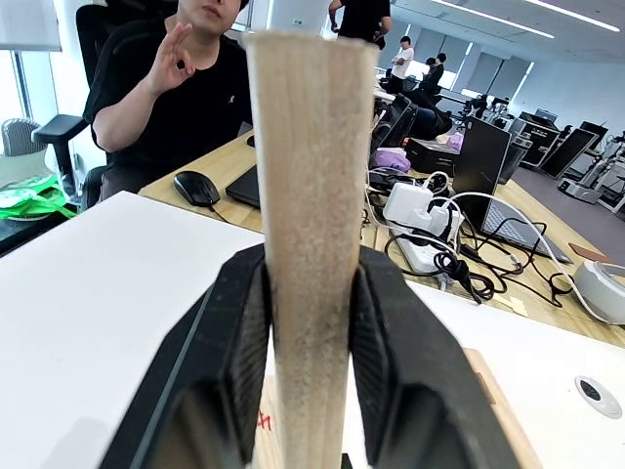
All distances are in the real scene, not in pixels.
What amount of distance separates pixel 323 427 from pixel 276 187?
80mm

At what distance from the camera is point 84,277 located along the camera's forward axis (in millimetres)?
341

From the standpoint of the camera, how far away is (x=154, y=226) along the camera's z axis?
454 millimetres

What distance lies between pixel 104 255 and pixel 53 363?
0.508 ft

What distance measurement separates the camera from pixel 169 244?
424mm

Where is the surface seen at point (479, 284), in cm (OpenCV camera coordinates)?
(31.3, 7.8, 54.7)

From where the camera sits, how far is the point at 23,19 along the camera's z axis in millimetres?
1042

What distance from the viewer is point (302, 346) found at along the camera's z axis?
0.271 ft

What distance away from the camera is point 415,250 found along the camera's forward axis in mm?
553

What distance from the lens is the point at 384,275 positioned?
0.073m

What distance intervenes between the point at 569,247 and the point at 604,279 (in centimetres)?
37.9

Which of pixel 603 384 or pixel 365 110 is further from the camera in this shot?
pixel 603 384

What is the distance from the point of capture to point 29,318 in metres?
0.284

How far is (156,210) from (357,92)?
0.501 m

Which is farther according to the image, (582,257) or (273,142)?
(582,257)

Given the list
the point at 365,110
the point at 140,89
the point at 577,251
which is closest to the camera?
the point at 365,110

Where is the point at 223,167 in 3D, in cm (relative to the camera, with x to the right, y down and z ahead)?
(-21.7, -18.6, 73.8)

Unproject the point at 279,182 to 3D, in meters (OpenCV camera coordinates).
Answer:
(-0.007, -0.014, 0.067)

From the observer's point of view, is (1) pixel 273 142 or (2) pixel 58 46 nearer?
(1) pixel 273 142

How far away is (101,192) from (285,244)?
107.1cm

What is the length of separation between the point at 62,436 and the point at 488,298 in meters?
0.584

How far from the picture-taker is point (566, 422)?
1.115 feet

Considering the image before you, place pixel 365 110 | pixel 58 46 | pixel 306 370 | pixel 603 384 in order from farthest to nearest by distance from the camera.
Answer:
pixel 58 46, pixel 603 384, pixel 306 370, pixel 365 110
